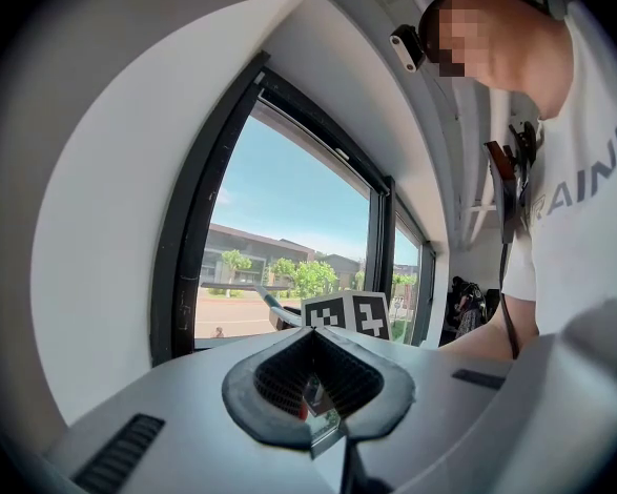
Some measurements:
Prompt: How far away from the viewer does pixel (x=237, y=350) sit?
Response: approximately 70 mm

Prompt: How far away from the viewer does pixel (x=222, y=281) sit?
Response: approximately 393 mm

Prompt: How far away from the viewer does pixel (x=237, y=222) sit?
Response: approximately 424 mm

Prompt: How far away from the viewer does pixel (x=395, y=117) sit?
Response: approximately 495 mm

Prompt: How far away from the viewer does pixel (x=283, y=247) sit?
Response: approximately 528 mm

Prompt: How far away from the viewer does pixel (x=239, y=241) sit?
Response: approximately 429 mm

